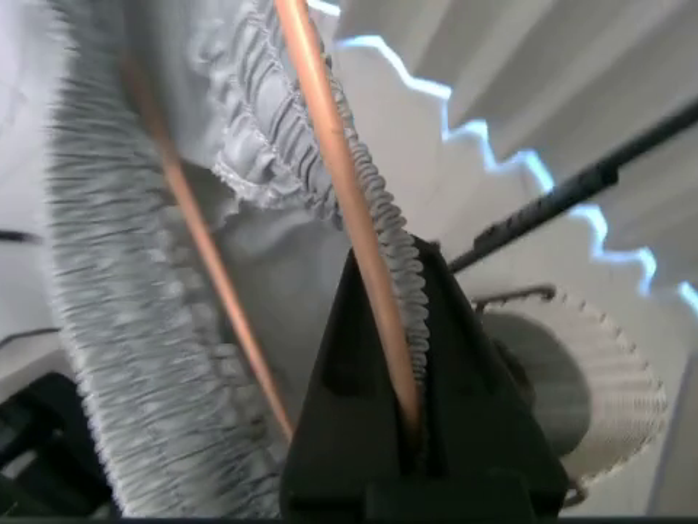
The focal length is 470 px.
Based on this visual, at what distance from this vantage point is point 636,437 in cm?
78.4

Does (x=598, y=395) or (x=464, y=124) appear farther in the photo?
(x=464, y=124)

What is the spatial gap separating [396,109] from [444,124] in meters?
0.148

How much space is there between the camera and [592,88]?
1064mm

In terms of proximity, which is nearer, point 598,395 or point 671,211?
point 598,395

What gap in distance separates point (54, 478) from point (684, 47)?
4.505 ft

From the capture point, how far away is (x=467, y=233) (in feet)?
4.260

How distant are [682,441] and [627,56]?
1.017m

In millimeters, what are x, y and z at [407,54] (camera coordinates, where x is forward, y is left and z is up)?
(1326, -166, 587)

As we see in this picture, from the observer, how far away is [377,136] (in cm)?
131.2

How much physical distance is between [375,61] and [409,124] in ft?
0.706

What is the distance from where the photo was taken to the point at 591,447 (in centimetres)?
83.4

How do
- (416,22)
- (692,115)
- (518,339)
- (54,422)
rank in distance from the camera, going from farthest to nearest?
(416,22) → (518,339) → (54,422) → (692,115)

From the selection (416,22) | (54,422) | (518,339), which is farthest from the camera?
(416,22)

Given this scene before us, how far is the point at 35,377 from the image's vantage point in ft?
2.471

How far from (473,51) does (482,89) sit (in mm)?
98

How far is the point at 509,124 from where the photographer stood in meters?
1.267

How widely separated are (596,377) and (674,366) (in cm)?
67.7

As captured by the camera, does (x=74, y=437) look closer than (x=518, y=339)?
Yes

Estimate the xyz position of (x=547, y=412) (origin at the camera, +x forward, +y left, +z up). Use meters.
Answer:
(0.996, -0.423, -0.321)

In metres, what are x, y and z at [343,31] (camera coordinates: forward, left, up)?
(1.338, 0.015, 0.659)

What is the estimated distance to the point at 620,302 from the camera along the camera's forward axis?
1.363 m

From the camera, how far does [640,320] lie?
4.475 ft
